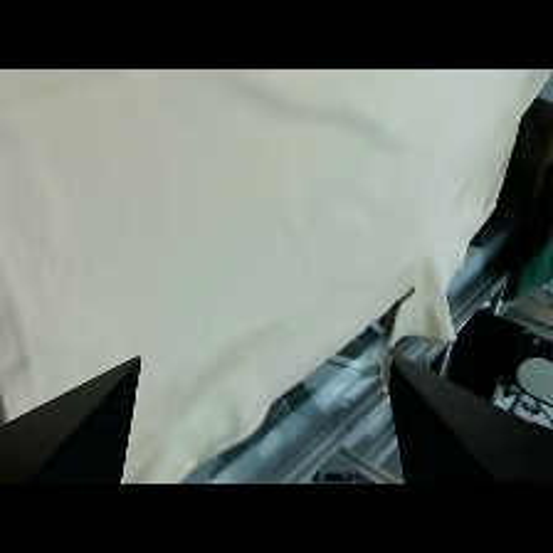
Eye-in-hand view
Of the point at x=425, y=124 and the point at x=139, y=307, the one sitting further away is the point at x=425, y=124.
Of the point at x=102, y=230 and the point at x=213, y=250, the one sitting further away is the point at x=213, y=250.
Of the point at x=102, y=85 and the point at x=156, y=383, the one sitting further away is the point at x=156, y=383.
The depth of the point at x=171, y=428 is 15.2 inches.
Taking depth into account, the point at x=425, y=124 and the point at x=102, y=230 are 13.2 inches apart.
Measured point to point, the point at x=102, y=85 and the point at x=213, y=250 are 5.0 inches apart.
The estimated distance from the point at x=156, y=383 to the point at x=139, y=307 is 2.4 inches.
